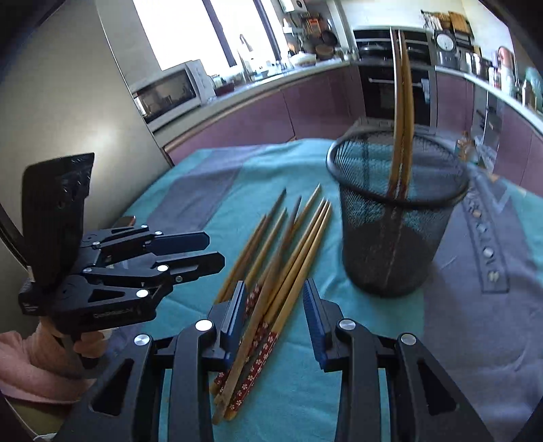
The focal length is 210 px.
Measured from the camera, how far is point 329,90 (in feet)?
4.512

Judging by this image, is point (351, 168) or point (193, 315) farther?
point (193, 315)

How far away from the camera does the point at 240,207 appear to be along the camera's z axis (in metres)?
0.268

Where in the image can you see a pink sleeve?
(31, 367)

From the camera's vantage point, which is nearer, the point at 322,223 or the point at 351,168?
the point at 351,168

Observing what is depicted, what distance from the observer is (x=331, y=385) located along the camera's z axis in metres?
0.110

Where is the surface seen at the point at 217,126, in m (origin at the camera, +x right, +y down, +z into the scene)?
(-0.221, -0.433, 0.728)

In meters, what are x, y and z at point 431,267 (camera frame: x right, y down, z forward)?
(0.137, 0.028, 0.140)

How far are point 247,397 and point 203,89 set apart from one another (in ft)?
3.596

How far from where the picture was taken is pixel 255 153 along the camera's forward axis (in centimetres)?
36.2

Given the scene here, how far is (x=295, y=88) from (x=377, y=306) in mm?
1301

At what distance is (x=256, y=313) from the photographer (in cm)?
15.8

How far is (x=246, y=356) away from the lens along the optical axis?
5.42 inches

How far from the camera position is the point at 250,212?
25.5cm

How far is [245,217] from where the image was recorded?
9.92 inches

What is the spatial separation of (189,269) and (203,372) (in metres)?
0.083

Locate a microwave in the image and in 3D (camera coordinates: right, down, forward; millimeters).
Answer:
[170,92], at (-449, -625, 669)

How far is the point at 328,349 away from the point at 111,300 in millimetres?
103

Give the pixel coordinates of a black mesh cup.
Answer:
(397, 238)
